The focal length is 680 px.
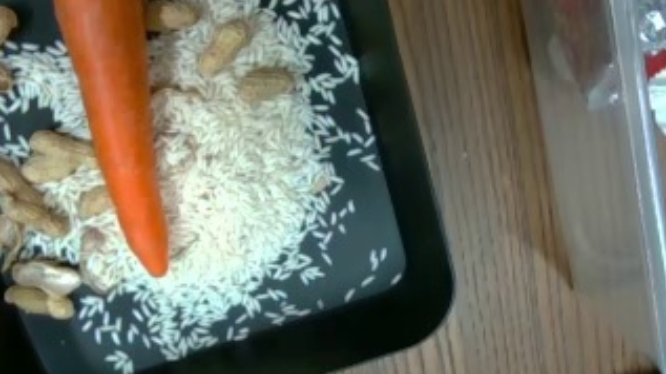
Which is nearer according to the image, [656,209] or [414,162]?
[656,209]

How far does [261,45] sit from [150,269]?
99mm

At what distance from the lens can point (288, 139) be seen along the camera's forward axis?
11.16 inches

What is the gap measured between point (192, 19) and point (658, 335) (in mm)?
202

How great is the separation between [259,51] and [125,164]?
0.069m

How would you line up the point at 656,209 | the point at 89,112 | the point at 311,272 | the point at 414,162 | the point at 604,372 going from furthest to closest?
the point at 604,372, the point at 311,272, the point at 414,162, the point at 89,112, the point at 656,209

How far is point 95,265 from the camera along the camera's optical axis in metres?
0.281

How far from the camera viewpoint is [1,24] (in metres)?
0.259

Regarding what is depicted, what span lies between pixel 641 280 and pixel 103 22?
20.8 cm

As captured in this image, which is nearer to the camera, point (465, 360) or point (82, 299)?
point (82, 299)

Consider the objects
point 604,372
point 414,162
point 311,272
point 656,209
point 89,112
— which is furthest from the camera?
point 604,372

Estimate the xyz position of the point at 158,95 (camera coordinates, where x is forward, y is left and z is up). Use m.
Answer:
(0.270, 0.067, 0.035)

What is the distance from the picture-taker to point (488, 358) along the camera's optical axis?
320 millimetres

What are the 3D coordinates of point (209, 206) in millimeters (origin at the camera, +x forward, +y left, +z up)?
(279, 50, -9)

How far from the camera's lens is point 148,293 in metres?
0.289

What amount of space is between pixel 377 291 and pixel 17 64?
17.3cm

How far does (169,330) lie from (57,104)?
0.104 meters

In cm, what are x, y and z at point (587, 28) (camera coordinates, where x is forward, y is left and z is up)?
(25.5, -9.3, 5.7)

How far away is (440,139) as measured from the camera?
300 mm

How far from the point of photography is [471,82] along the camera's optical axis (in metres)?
0.297

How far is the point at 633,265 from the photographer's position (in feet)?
0.794

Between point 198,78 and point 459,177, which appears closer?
point 198,78

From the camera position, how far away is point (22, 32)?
26.6 centimetres
